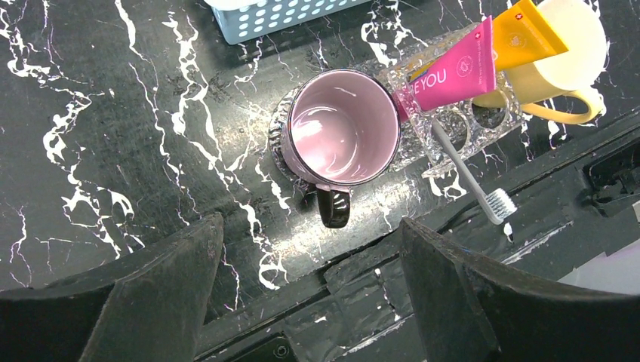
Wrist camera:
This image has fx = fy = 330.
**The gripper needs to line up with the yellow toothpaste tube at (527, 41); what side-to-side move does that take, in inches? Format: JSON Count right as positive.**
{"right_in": 5.8}

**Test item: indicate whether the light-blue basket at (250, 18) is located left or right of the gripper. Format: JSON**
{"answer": "left"}

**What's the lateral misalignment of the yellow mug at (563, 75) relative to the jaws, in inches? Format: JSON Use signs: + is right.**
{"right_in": 8.3}

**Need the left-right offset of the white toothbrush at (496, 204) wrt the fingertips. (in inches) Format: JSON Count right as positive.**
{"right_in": 4.7}

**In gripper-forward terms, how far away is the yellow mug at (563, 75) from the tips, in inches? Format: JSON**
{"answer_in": 6.3}

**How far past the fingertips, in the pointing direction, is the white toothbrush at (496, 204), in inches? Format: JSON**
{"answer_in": 1.6}

